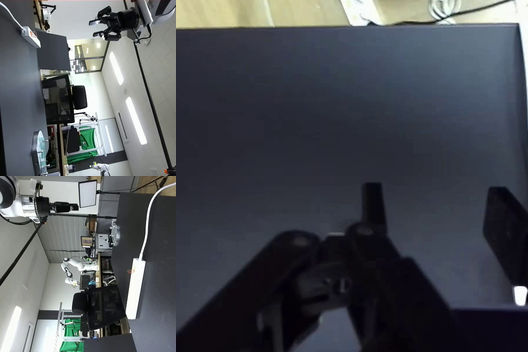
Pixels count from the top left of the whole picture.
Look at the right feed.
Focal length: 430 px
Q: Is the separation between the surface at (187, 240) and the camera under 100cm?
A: yes
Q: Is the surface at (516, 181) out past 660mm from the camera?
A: no
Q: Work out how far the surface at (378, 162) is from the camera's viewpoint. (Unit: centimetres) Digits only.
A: 51
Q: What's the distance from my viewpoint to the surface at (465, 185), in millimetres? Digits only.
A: 501
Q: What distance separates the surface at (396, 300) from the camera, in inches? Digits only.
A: 3
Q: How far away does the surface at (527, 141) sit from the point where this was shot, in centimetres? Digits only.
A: 47
